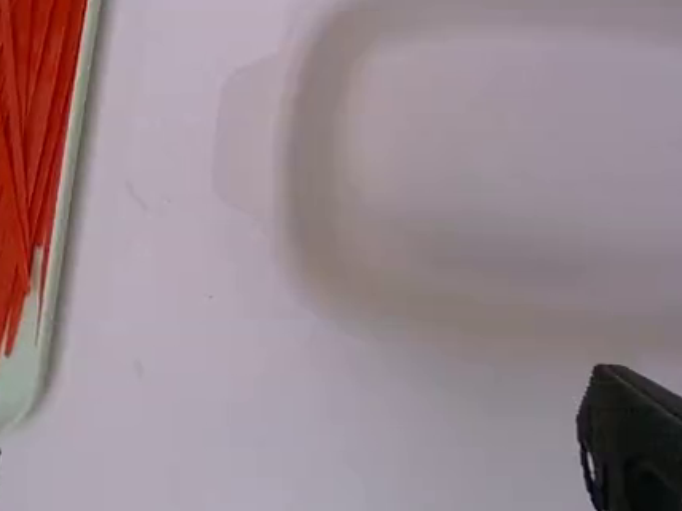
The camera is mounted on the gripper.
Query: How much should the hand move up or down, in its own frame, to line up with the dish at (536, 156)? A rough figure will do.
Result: Move the gripper 3 cm down.
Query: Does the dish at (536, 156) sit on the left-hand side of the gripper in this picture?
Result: no
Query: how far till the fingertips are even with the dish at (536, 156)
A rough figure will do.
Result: Around 16 cm to go.
